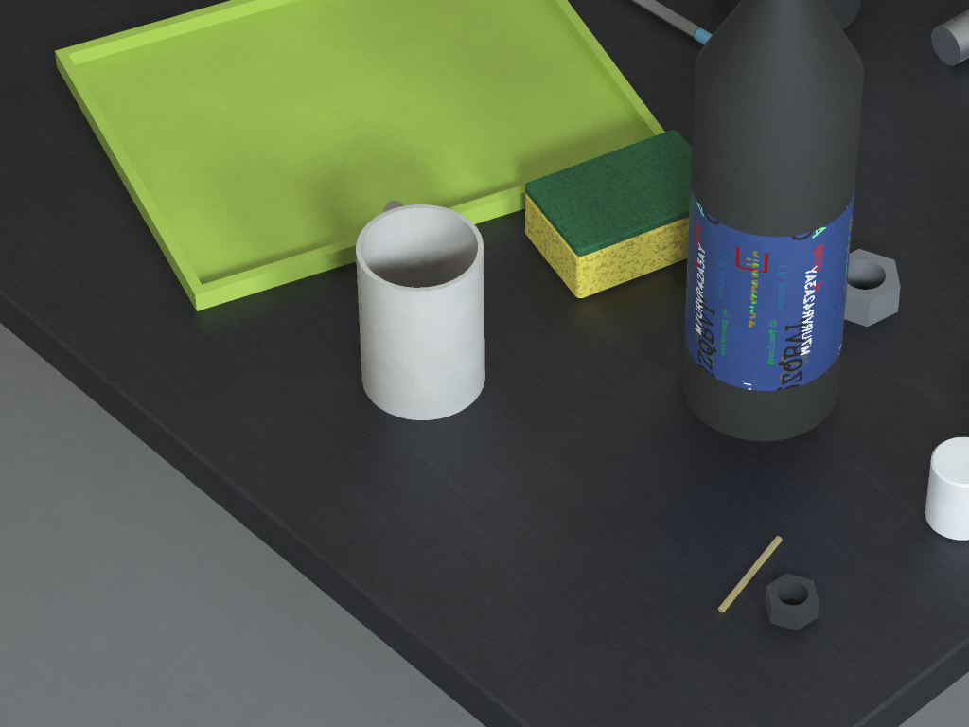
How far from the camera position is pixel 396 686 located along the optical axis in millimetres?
3109

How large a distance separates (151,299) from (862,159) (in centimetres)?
43.8

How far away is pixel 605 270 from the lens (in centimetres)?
209.5

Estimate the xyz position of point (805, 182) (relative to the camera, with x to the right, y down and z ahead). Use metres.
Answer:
(0.167, -0.094, 1.887)

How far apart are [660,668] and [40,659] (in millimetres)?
1324

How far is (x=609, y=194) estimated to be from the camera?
6.915 feet

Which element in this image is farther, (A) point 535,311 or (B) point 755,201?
(A) point 535,311

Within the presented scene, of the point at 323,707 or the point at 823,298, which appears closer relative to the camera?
the point at 823,298

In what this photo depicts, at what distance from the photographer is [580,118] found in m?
2.212

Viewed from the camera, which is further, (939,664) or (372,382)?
(372,382)

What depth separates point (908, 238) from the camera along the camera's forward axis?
2.138 metres

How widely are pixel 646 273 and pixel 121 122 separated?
34.5 cm

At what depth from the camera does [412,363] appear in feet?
6.576

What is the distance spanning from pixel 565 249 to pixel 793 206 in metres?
0.226

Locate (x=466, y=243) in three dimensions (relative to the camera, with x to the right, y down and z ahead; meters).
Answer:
(-0.010, -0.067, 2.014)

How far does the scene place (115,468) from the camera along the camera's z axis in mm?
3297

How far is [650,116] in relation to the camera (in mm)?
2198
